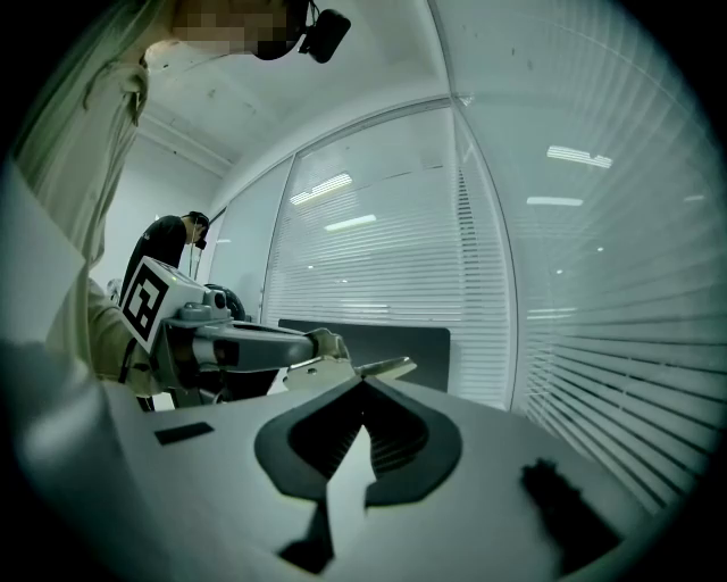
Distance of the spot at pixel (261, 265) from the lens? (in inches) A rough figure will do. 37 in
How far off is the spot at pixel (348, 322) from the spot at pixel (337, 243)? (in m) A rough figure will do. 0.34 m
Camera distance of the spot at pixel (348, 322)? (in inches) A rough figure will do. 26 in
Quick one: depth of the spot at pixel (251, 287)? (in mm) 948 mm
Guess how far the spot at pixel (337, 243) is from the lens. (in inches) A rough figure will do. 29 in
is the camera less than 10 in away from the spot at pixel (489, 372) no
